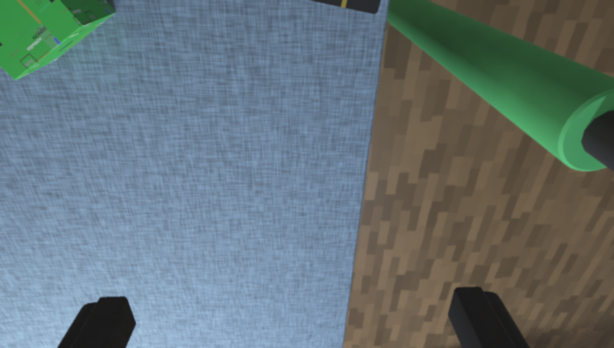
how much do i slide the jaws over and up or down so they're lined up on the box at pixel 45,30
left: 170 mm, then up: 50 mm
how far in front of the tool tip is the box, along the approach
195 mm
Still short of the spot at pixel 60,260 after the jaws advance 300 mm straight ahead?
nope
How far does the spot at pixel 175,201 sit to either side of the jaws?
left: 131 mm
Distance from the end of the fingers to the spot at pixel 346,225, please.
321 mm
